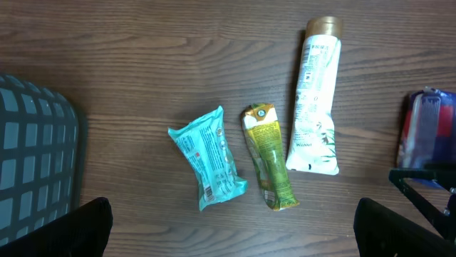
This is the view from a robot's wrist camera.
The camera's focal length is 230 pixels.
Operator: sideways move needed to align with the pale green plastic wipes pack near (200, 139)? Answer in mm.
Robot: left: 39 millimeters
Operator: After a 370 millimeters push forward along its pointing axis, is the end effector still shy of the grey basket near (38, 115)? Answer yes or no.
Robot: no
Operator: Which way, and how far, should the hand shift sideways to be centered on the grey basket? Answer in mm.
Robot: left: 199 millimeters
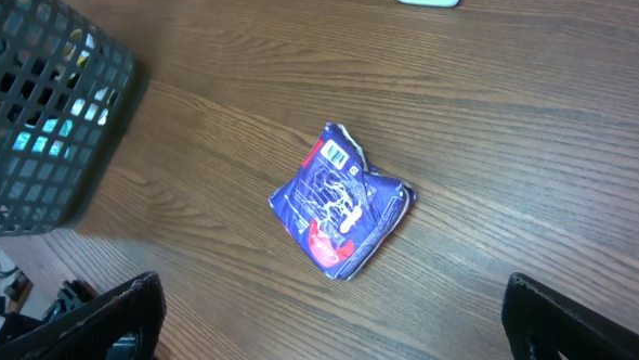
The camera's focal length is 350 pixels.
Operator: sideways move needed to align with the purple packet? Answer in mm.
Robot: right: 8 millimeters
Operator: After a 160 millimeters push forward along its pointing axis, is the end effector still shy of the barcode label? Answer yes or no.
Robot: yes
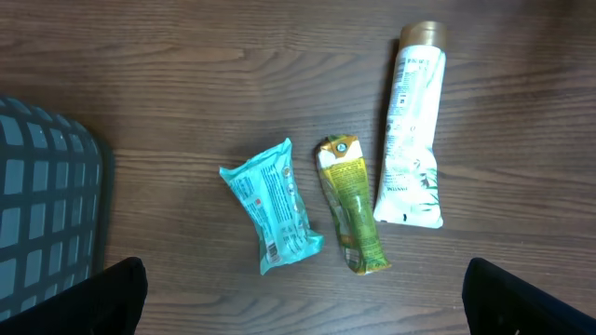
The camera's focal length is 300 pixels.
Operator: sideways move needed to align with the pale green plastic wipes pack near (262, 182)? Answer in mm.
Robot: left: 39 millimeters
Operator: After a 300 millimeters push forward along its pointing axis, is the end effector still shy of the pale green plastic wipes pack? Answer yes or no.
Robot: no
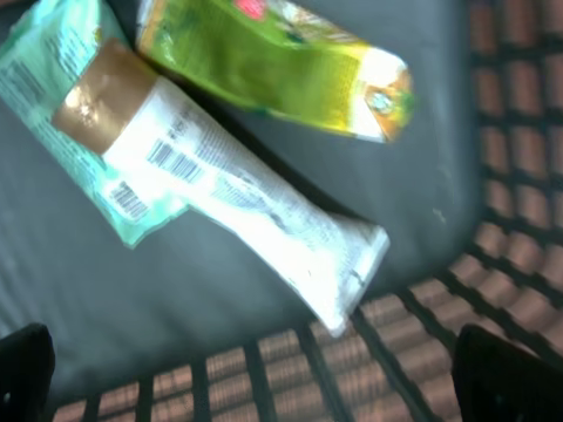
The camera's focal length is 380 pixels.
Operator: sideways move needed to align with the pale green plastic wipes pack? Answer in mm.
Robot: left: 114 millimeters
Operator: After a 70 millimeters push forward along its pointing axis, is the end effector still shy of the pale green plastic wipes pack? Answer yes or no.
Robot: yes
